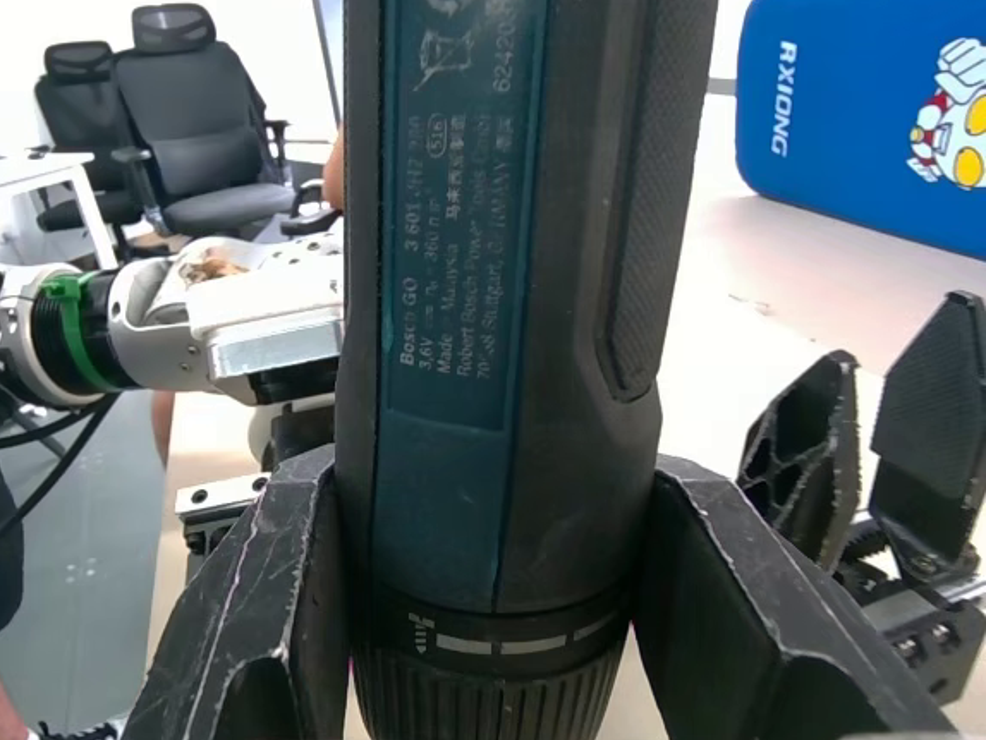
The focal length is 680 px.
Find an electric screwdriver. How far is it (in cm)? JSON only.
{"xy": [523, 114], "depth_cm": 5.7}
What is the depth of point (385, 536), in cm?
7.3
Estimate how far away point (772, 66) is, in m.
0.571
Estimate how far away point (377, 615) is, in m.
0.078
